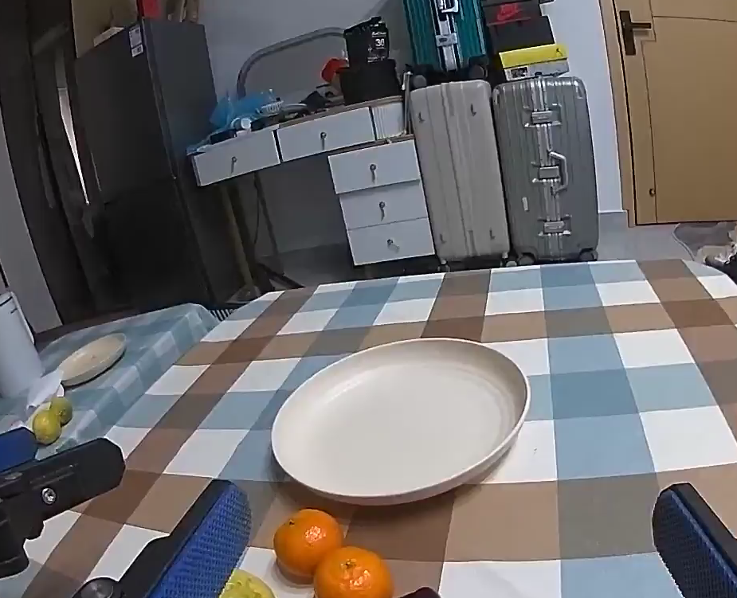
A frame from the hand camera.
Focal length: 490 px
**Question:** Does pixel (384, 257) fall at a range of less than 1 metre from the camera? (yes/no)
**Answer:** No

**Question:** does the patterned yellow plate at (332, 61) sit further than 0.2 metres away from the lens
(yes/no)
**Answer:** I can't spot any patterned yellow plate.

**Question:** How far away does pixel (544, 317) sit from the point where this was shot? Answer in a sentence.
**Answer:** The camera is 0.50 metres from pixel (544, 317).

